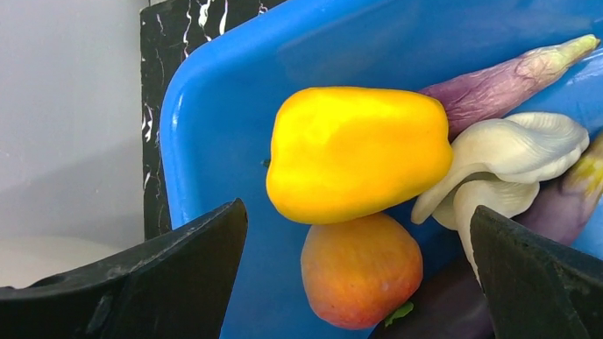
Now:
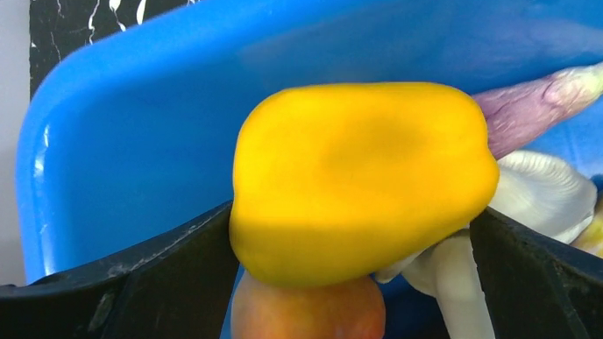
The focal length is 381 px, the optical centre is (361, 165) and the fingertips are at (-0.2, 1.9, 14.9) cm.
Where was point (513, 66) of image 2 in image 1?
[495, 48]
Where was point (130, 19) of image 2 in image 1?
[214, 32]
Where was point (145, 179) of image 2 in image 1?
[239, 141]
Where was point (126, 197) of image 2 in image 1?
[229, 155]
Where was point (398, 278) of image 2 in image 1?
[429, 220]
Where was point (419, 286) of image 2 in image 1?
[447, 225]
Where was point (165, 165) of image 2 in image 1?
[252, 132]
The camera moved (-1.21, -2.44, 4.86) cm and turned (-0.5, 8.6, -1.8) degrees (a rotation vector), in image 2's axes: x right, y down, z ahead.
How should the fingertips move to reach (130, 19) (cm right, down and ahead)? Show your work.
In image 1: (214, 32)
Lens distortion: small, but the shift is too small to rely on once the turn is undone
Depth ~ 27.7 cm
Right of the camera ~ -17.1 cm
Down from the camera ~ -10.8 cm
Offset = (right, down, depth) - fingertips = (-17.1, -10.8, 27.7) - (-0.2, 1.9, 14.9) = (-16.9, -12.7, 12.8) cm
Between the fingers? no
